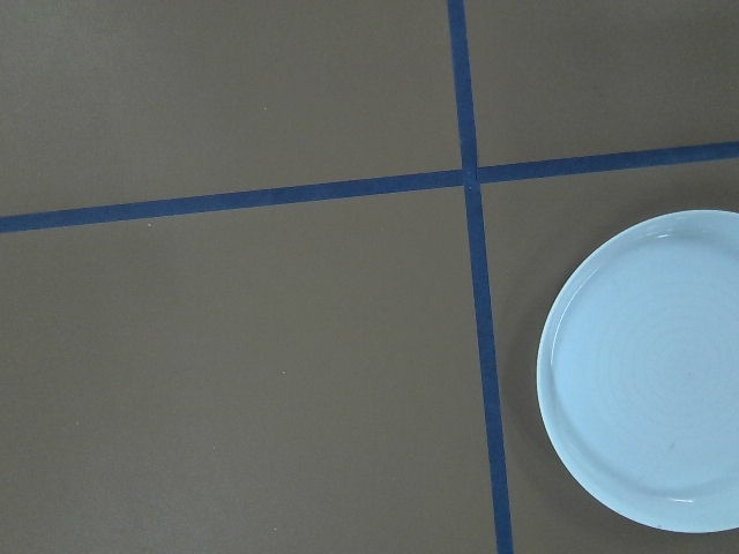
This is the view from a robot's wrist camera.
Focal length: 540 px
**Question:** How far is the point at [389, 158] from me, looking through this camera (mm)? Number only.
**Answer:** 330

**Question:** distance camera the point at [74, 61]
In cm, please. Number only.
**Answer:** 33.5

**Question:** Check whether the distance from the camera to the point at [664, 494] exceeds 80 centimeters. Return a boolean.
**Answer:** False

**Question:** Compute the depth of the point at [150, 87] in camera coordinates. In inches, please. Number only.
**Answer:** 13.1

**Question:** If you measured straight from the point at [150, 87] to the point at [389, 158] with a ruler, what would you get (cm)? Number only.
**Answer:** 15.4

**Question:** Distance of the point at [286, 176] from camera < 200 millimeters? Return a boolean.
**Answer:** False

